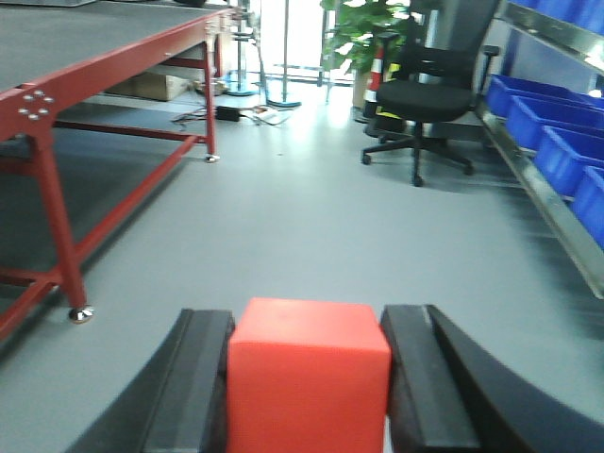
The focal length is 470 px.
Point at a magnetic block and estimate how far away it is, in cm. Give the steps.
Position in the image: (309, 360)
Opposite edges: (227, 375), (388, 375)
Size in pixels = 388 - 227 = 161 px
Physical size ≈ 3.2 cm
Distance from the camera = focal length × physical size / size in pixels = 470 × 3.2 / 161 = 9.3 cm
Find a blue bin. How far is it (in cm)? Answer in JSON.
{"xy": [588, 203], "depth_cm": 149.5}
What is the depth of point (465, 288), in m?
1.768
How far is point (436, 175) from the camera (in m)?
2.622
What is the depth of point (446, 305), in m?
1.675
